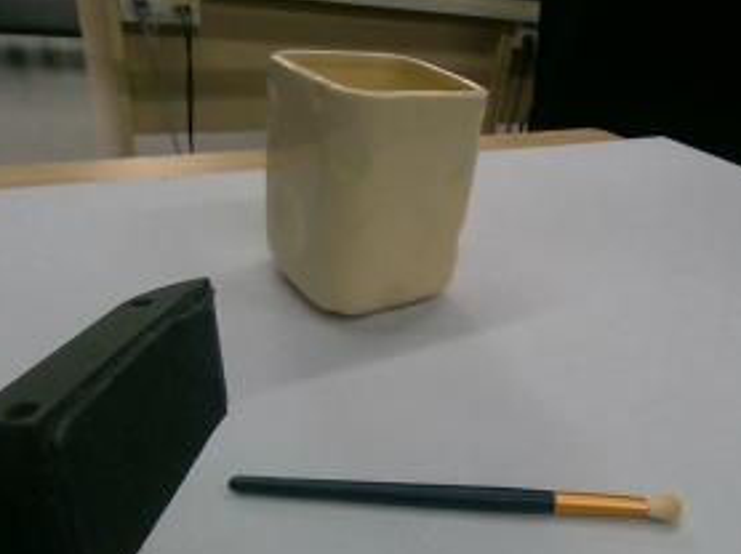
If a crop box centered on the brush at (425, 496) were slid until it was centered on the gold ferrule at (571, 502), would it slide right or left?
1. left
2. right
Answer: 2
Keeping the gold ferrule at (571, 502) visible while masking the brush at (425, 496), from which side of the image should a card slide in: right or left?
1. right
2. left
Answer: 2
